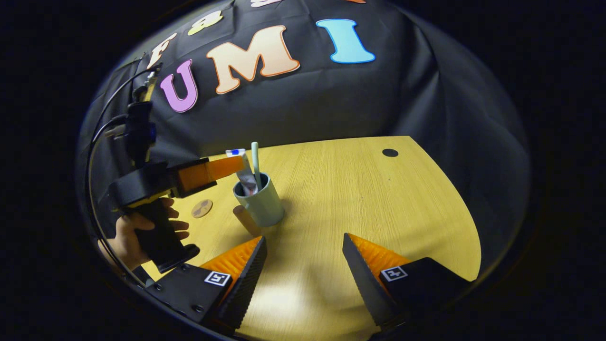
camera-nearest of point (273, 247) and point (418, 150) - Point (273, 247).
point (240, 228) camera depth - 30 centimetres.
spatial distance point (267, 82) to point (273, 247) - 60 centimetres.
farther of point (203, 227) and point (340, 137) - Point (340, 137).
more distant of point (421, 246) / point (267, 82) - Point (267, 82).
